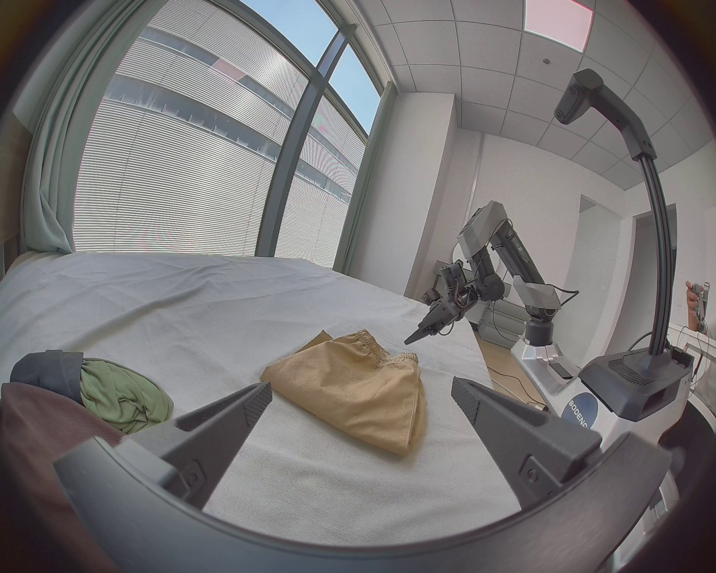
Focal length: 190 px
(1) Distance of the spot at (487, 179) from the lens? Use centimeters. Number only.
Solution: 221.7
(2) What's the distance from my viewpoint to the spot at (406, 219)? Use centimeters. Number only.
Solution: 206.2
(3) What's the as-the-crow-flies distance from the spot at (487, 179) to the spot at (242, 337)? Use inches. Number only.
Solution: 127.6
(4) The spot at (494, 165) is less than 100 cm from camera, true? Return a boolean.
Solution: False
